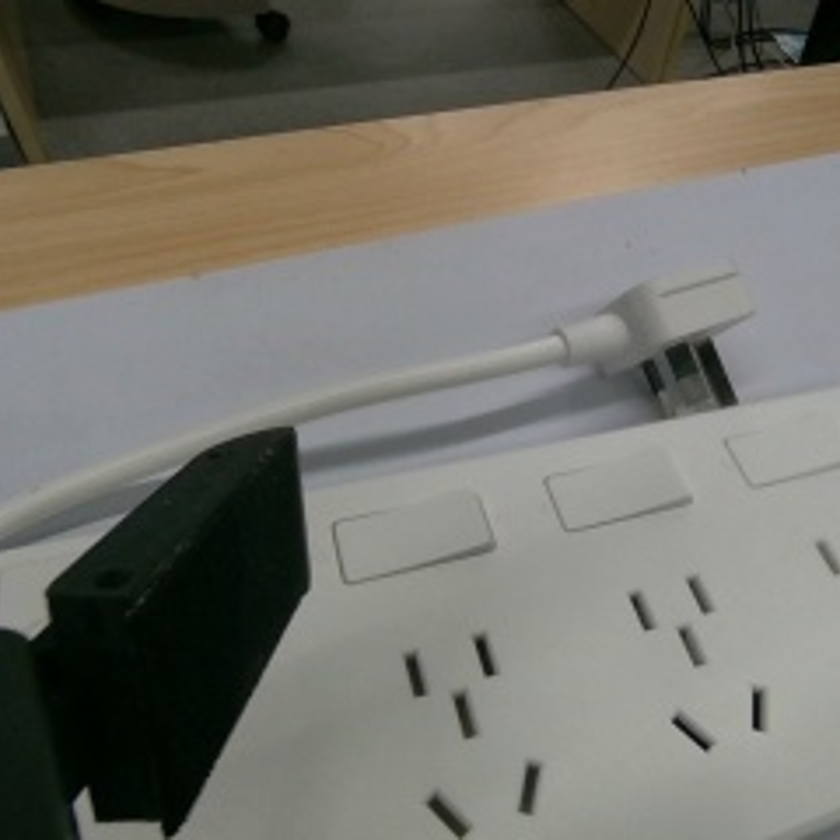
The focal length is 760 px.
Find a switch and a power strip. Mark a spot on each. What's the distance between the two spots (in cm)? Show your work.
Switch: pixel (428, 533), depth ≈ 14.8 cm
Power strip: pixel (614, 645), depth ≈ 14.0 cm
Difference across the image ≈ 4.0 cm
Depth difference = 14.8 − 14.0 = 0.8 cm
Distance = √(difference across the image² + depth difference²) = √(4.0² + 0.8²) = 4.1 cm
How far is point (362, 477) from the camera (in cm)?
18.5
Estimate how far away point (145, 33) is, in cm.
152.7
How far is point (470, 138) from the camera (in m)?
0.32
